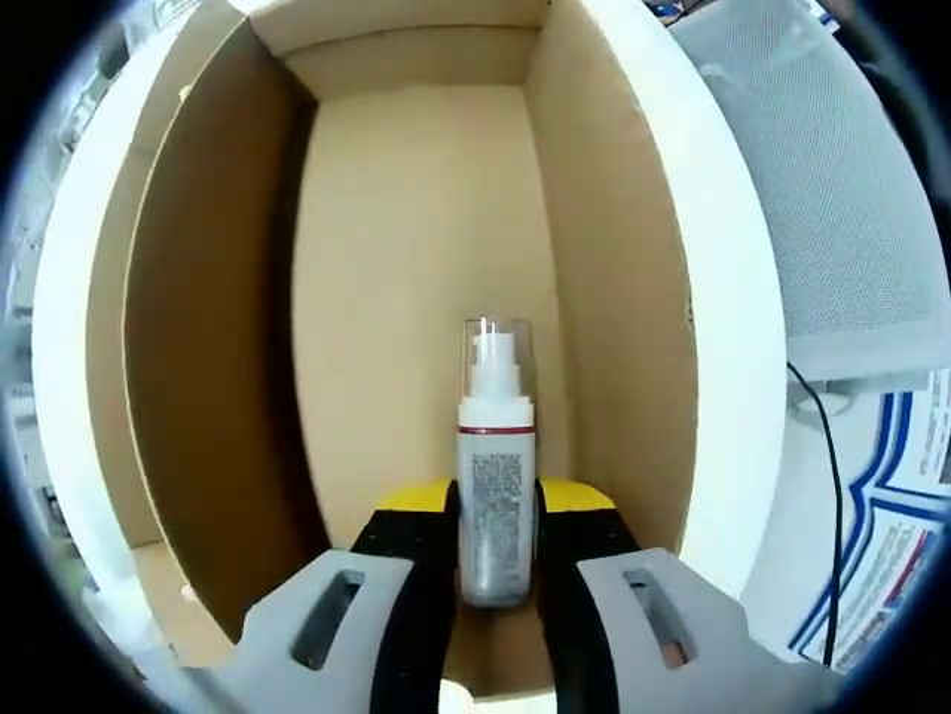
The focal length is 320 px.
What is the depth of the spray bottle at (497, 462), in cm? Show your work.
True span ≈ 2.6 cm
Opposite edges: (458, 462), (534, 462)
Apparent span = 534 − 458 = 76 px
Depth = focal length × true span / apparent span = 320 × 2.6 / 76 = 10.9 cm
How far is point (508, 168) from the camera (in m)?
0.149
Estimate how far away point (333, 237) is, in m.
0.135
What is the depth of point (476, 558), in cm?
9.0
